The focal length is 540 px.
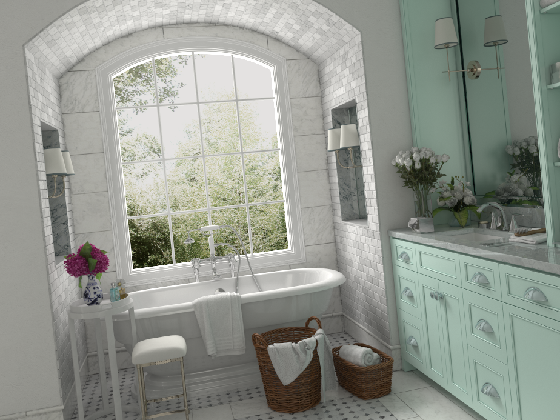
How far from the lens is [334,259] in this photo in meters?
5.53

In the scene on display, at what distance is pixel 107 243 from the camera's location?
505 cm

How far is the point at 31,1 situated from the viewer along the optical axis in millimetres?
3708

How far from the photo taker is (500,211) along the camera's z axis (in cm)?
368

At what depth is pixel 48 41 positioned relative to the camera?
3965 millimetres

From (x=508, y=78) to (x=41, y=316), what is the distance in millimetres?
3687

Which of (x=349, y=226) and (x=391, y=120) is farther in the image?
(x=349, y=226)

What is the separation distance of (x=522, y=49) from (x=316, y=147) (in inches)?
90.8

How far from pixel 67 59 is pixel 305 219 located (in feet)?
8.71

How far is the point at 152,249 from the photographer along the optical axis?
33.2 feet

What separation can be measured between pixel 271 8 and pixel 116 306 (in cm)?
274

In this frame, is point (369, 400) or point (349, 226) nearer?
point (369, 400)

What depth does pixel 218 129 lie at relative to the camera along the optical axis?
1028cm

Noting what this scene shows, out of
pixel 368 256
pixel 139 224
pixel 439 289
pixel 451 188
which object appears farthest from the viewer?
pixel 139 224

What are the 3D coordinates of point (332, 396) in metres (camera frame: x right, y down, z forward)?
(0.39, 1.38, 4.06)

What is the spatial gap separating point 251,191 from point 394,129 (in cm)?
634

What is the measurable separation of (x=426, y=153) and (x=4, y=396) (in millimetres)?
3458

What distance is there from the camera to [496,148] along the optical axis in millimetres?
3984

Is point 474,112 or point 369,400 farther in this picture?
point 474,112

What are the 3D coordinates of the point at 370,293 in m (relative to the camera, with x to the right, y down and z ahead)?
(0.79, 0.72, 4.69)

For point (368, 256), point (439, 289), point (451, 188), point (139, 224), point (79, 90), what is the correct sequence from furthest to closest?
point (139, 224) → point (79, 90) → point (368, 256) → point (451, 188) → point (439, 289)

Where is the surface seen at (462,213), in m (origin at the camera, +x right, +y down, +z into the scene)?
(1.36, 0.02, 4.00)

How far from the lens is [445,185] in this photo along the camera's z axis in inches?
172
